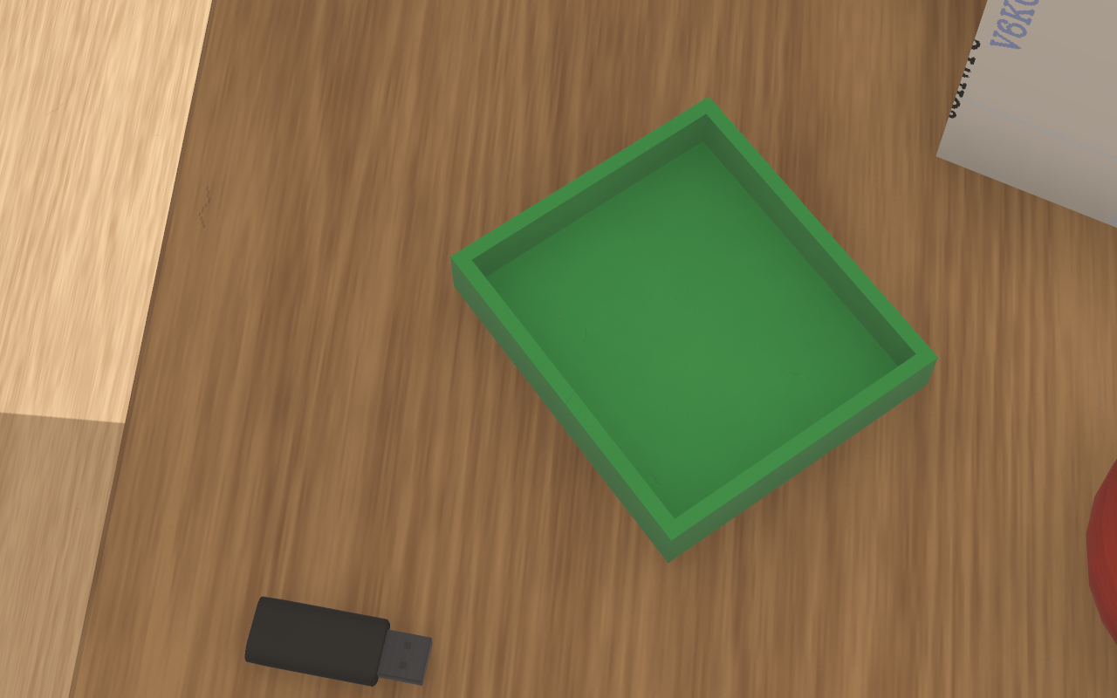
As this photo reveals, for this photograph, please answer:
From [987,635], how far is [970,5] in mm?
200

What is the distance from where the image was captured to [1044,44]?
0.508 meters

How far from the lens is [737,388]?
1.770 ft

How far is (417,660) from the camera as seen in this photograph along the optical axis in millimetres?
503

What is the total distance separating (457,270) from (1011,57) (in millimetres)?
161

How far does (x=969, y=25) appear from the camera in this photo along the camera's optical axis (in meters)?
0.594

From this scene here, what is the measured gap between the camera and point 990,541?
52.3cm

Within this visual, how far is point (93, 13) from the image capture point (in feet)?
4.663

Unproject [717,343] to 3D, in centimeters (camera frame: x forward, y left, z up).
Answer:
(54.5, -4.5, 0.2)

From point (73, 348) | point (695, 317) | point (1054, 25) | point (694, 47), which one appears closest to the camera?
point (1054, 25)

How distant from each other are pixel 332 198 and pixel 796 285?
137mm

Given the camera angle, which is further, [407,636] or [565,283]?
[565,283]

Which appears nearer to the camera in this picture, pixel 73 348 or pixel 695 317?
pixel 695 317

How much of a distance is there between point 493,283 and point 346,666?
0.119m

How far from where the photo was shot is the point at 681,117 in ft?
1.836

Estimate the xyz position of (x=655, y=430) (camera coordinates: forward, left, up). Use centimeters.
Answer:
(53.4, -2.7, -2.2)

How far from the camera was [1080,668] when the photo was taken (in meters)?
0.508
